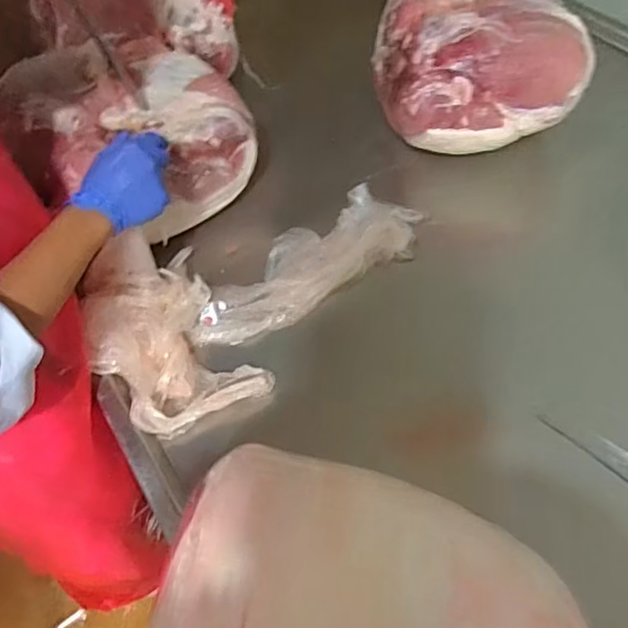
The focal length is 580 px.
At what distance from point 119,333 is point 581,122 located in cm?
98.4

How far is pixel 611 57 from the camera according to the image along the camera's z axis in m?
1.133

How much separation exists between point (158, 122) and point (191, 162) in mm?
64

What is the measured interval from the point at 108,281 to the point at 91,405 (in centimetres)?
16.8

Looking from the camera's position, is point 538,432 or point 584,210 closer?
point 538,432

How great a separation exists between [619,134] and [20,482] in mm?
1176

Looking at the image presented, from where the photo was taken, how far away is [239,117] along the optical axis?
800 mm

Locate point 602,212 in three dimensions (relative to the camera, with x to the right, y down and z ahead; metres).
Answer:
(0.520, -0.184, 1.042)

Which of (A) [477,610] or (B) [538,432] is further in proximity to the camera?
(B) [538,432]

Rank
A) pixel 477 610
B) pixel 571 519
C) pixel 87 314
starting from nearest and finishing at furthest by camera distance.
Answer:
pixel 477 610, pixel 571 519, pixel 87 314

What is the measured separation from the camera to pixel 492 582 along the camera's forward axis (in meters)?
0.395

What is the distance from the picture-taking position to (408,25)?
84.4 centimetres

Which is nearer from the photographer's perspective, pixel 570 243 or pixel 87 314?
pixel 87 314

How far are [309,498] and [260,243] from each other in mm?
547

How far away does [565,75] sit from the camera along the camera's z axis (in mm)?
787

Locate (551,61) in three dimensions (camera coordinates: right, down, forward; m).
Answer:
(0.318, -0.338, 0.773)

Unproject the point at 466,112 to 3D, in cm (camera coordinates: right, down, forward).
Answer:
(21.6, -28.5, 81.8)

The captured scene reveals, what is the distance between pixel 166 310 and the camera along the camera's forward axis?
777mm

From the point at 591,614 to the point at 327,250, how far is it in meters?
0.539

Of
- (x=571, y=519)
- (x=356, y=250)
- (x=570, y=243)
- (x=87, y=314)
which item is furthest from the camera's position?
(x=570, y=243)

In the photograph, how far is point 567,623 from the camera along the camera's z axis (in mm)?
399

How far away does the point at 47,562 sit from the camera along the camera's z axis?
1.034 m

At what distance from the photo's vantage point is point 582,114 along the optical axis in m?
1.164
